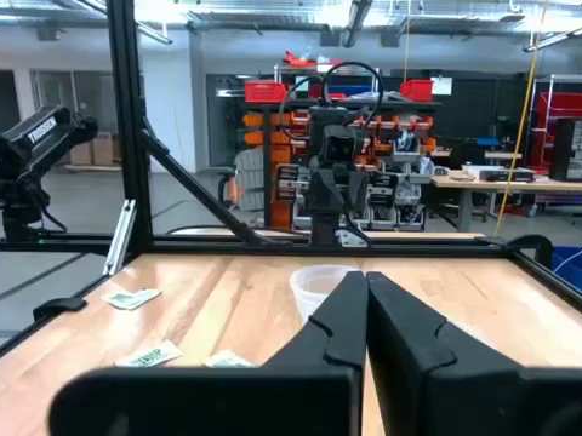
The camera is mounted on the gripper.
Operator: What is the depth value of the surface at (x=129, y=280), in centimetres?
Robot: 64.8 centimetres
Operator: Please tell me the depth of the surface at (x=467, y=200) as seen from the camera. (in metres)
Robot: 2.396 metres
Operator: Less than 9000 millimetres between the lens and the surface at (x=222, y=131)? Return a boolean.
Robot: True
